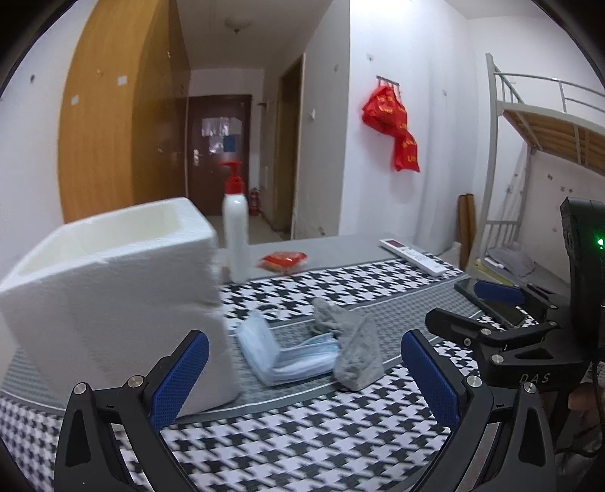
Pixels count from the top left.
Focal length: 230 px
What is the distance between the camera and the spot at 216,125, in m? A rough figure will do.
3.02
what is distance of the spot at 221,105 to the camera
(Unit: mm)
2887
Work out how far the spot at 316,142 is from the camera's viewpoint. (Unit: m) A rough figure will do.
1.62
